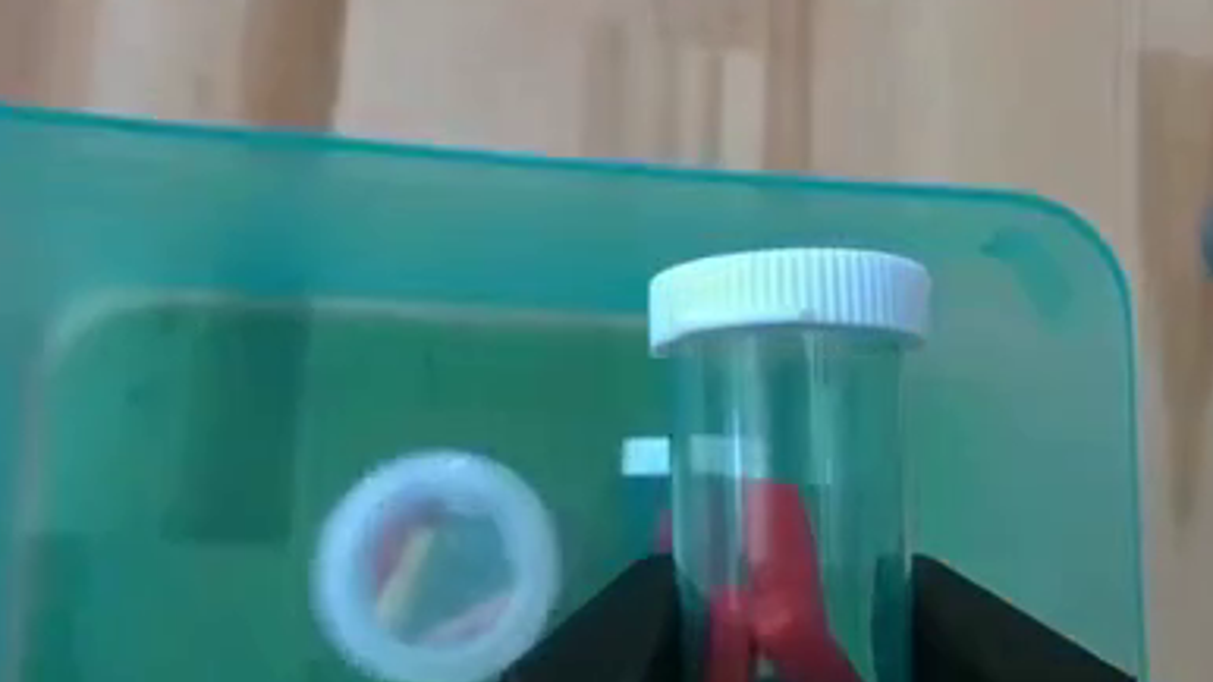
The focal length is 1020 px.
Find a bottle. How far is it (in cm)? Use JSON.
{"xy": [784, 328], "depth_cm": 8.7}
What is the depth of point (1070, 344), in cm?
24.1
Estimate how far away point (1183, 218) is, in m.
0.252
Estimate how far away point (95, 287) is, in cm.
19.2
